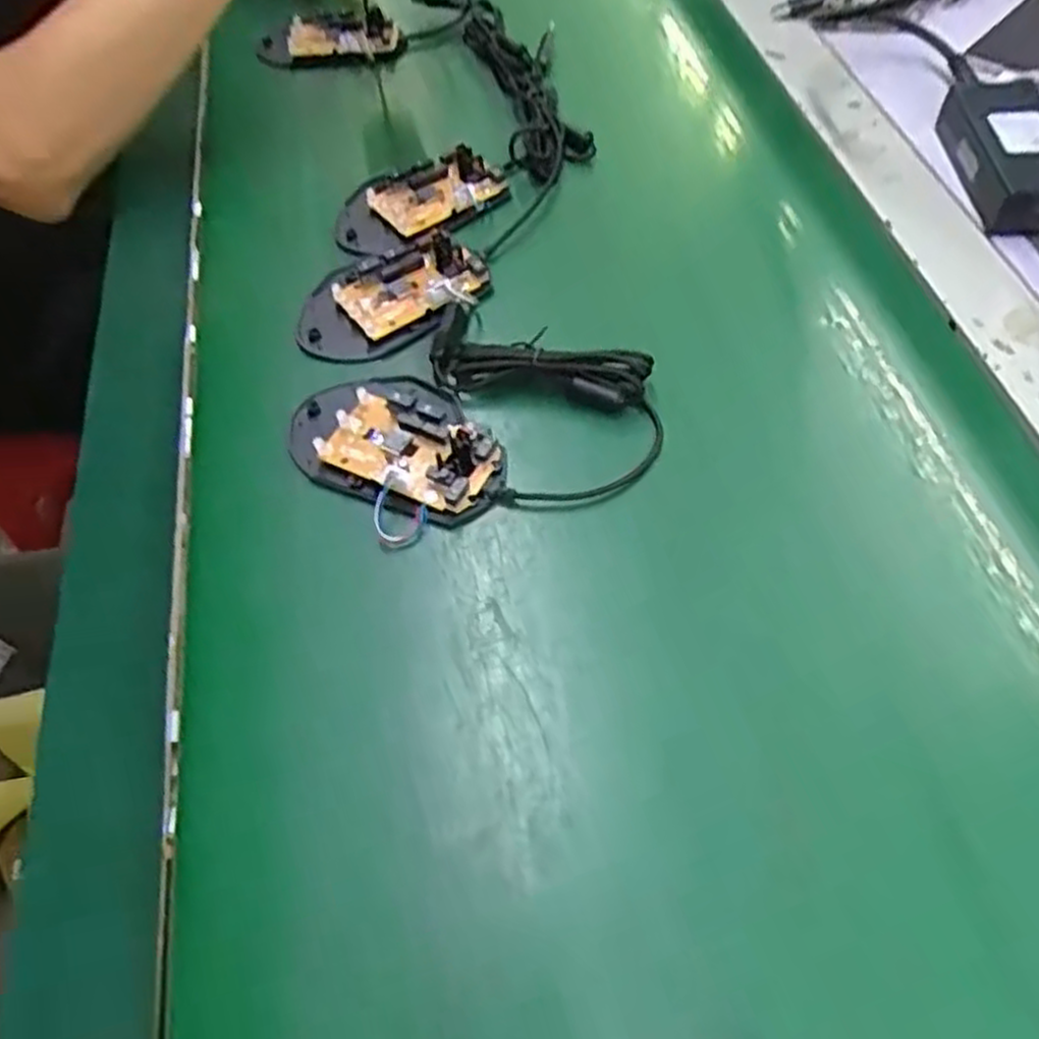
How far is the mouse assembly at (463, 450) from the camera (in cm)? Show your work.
Edges: (288, 452), (651, 372)
True size ≈ 17.8 cm
Size in pixels = √((651 − 288)² + (452 − 372)²) = 372 px
Focal length ≈ 810 px
Depth = focal length × true size ÷ size in pixels = 810 × 17.8 ÷ 372 = 38.8 cm
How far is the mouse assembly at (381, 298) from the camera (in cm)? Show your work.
Edges: (296, 338), (487, 265)
True size ≈ 11.3 cm
Size in pixels = √((487 − 296)² + (338 − 265)²) = 204 px
Depth = focal length × true size ÷ size in pixels = 810 × 11.3 ÷ 204 = 44.9 cm
